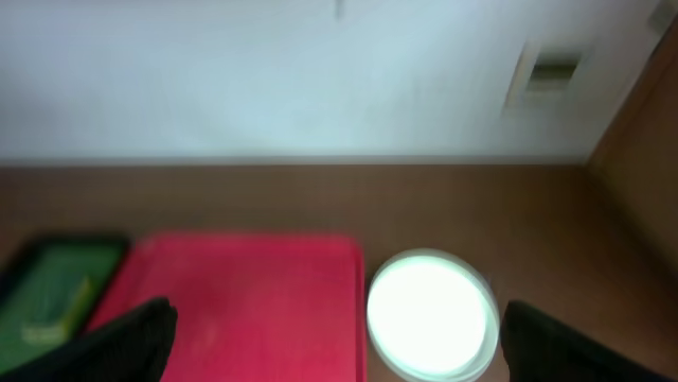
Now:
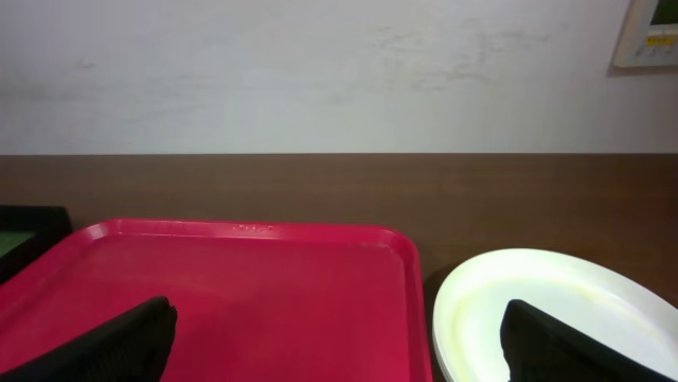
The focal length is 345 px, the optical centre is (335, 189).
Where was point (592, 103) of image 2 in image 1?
[494, 125]
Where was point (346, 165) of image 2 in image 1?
[316, 171]
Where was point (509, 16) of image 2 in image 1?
[435, 68]
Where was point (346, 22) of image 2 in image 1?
[312, 69]
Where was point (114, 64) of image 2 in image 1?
[116, 93]
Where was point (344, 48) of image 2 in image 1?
[311, 86]
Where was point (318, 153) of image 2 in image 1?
[293, 157]
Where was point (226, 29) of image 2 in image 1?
[213, 70]
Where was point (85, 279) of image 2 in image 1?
[154, 285]
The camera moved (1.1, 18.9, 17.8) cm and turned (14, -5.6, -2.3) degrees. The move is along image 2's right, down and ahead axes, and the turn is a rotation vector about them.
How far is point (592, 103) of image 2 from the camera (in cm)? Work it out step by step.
Same point in image 1: (494, 125)
Lens distortion: small
With the camera's turn undone = (494, 125) rotated by (-14, 5.6, 2.3) degrees = (535, 216)
Parallax in y = 216 - 103 = 113 px
Pixels from centre = 216 - 189 = 27 px
Depth = (focal length × move down - pixels from centre × move ahead) / parallax = (345 × 18.9 - 27 × 17.8) / 113 = (6520.5 - 480.6) / 113 = 6039.9 / 113 = 53.5 cm
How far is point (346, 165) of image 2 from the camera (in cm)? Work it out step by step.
Same point in image 1: (316, 171)
Lens distortion: small
With the camera's turn undone = (316, 171) rotated by (-14, 5.6, 2.3) degrees = (349, 256)
Parallax in y = 256 - 165 = 91 px
Pixels from centre = 256 - 189 = 67 px
Depth = (focal length × move down - pixels from centre × move ahead) / parallax = (345 × 18.9 - 67 × 17.8) / 91 = (6520.5 - 1192.6) / 91 = 5327.9 / 91 = 58.5 cm
